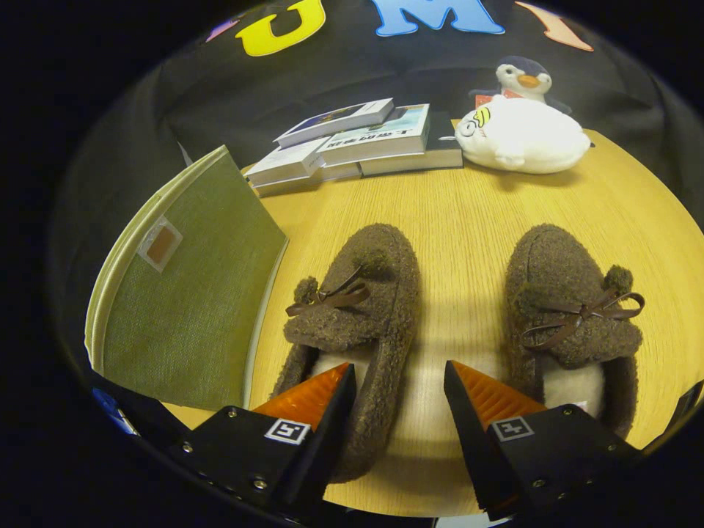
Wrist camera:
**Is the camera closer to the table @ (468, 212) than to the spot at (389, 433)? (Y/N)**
N.

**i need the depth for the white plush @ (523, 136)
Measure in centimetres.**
~19.9 centimetres.

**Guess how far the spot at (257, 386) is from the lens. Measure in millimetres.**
~215 millimetres.

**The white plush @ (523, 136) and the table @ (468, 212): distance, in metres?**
~0.143 metres.

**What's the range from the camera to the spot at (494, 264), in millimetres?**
~195 millimetres.

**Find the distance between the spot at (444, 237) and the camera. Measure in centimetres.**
~23.9 centimetres.

